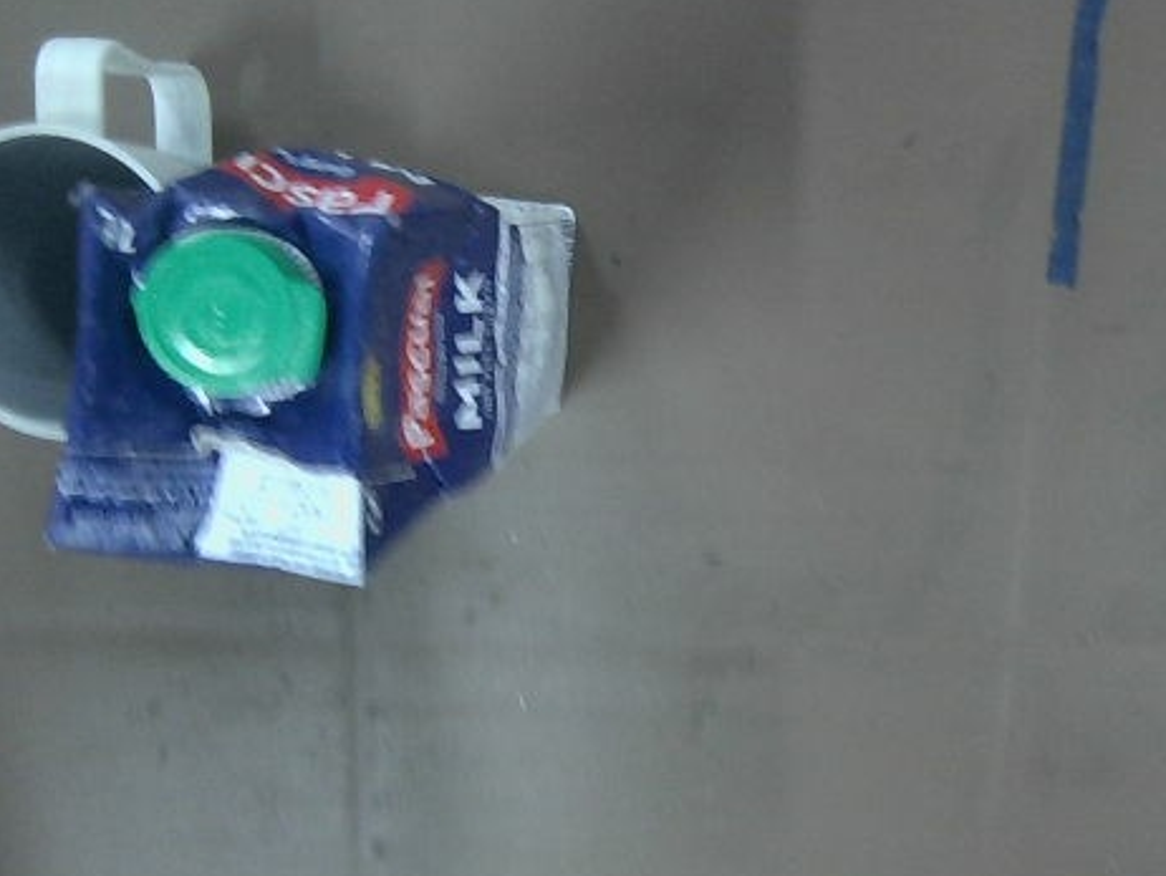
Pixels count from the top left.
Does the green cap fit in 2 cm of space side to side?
no
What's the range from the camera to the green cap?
Looks like 19.6 cm.
